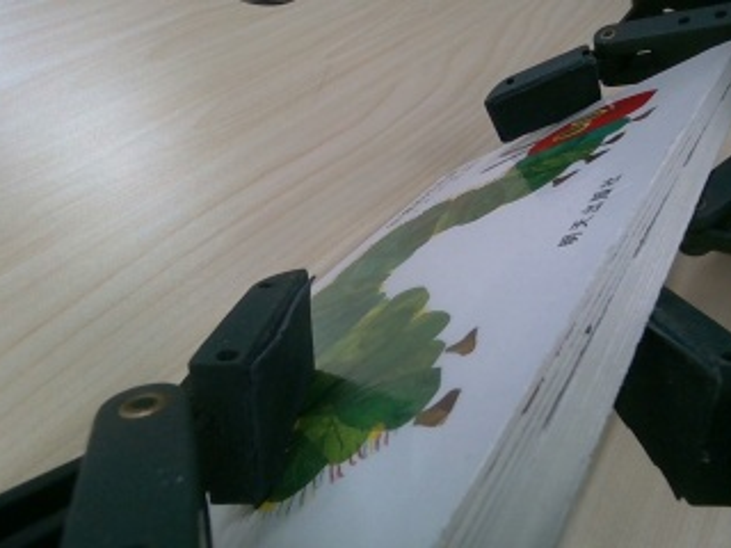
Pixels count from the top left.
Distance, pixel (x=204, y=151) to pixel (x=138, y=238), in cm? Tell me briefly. The Euclidean distance from pixel (x=204, y=151) to pixel (x=138, y=238) measures 5.9 centimetres.
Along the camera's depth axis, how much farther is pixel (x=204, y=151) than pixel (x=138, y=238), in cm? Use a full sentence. From the viewpoint, pixel (x=204, y=151) is farther than pixel (x=138, y=238) by approximately 3.6 centimetres.
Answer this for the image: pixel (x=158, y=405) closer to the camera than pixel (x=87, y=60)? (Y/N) Y
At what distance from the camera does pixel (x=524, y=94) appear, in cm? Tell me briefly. The z-distance from the camera to pixel (x=524, y=94) is 17.9 centimetres.
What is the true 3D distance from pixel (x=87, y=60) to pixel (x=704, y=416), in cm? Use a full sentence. The real-world distance between pixel (x=87, y=60) and pixel (x=704, y=416) is approximately 32.8 centimetres.
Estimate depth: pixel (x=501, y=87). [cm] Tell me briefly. The depth of pixel (x=501, y=87) is 18.4 centimetres.
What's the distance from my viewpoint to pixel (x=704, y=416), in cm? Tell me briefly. The depth of pixel (x=704, y=416) is 6.5 centimetres.
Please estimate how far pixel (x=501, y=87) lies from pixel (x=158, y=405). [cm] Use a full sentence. Pixel (x=158, y=405) lies at a distance from pixel (x=501, y=87) of about 16.5 centimetres.
